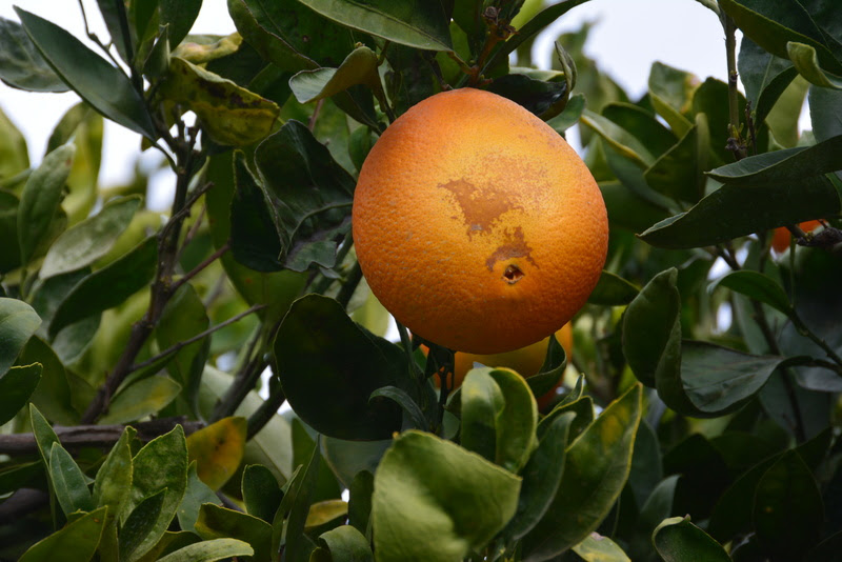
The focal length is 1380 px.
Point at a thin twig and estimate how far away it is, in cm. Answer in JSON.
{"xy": [195, 338], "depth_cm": 50.0}
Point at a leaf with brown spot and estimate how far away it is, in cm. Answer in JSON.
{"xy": [218, 450], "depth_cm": 46.7}
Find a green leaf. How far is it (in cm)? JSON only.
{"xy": [304, 196], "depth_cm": 42.3}
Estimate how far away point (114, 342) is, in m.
0.59
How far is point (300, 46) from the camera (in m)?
0.42
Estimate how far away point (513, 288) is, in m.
0.37
